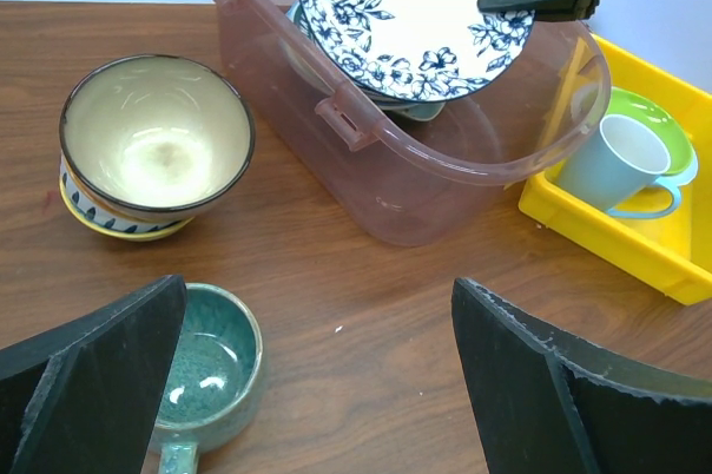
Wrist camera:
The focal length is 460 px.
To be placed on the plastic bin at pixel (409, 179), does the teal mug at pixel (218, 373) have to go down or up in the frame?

Up.

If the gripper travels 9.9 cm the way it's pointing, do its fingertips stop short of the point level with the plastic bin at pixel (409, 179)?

Yes.

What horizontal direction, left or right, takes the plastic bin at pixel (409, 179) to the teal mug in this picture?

Left.

